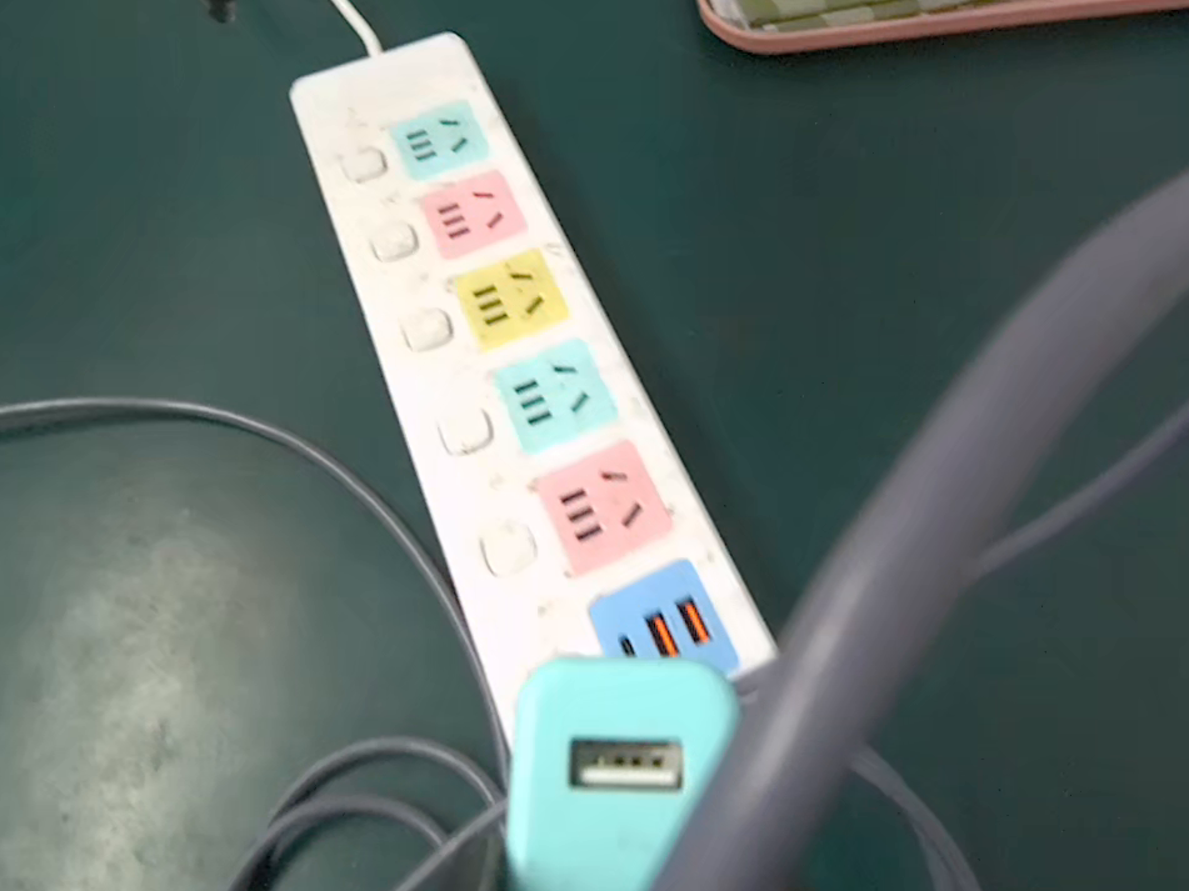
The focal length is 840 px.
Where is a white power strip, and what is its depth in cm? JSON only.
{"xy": [590, 565], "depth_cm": 25.3}
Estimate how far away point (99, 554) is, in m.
0.292
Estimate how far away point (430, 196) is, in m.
0.332
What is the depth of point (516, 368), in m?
0.290
